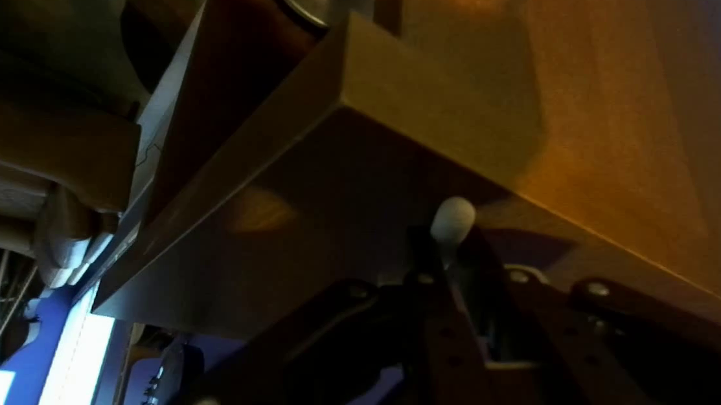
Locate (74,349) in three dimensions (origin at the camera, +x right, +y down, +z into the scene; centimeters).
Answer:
(-216.9, 111.7, 358.5)

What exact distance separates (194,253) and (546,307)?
169 mm

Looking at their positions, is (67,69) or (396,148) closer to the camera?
(396,148)

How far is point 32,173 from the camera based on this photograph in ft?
7.141

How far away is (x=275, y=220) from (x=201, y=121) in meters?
0.338

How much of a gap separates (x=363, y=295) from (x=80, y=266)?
304.0 centimetres

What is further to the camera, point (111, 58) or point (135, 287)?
point (111, 58)

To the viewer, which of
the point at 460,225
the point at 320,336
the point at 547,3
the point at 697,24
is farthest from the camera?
the point at 697,24

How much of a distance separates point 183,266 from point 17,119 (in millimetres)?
2440

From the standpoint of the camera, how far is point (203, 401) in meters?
0.084

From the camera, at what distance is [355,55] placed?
0.421 ft

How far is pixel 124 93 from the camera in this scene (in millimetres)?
2529

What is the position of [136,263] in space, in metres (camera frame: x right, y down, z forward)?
(-0.131, 0.036, 0.278)

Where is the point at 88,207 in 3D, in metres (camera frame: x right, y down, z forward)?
(-1.307, 0.023, 2.278)

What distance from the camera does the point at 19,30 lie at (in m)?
2.126

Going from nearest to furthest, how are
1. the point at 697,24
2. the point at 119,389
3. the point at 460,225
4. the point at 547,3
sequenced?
the point at 460,225 < the point at 547,3 < the point at 697,24 < the point at 119,389

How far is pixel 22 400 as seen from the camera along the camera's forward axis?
3.742 metres

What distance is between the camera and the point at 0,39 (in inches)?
85.74

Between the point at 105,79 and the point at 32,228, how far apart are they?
4.324ft

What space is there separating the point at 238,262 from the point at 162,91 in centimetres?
253.3

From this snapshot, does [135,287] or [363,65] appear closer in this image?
[363,65]

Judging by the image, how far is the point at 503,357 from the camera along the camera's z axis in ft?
0.412

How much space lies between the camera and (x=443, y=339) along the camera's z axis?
94 mm
